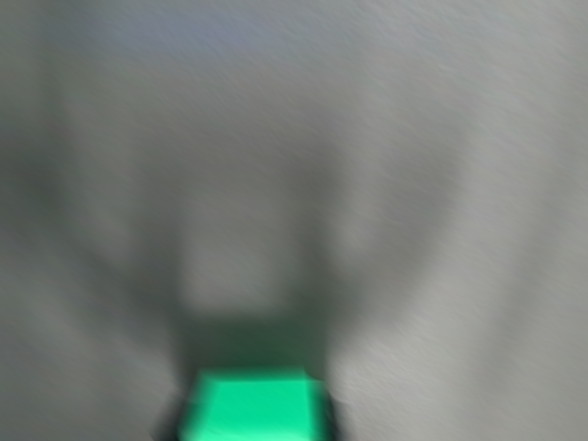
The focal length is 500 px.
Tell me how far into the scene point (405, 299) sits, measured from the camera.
0.152 meters
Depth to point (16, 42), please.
0.134 meters
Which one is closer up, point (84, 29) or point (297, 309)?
point (84, 29)
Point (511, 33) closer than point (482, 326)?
yes
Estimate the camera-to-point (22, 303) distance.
0.154 meters
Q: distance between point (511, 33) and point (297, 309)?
0.096 meters
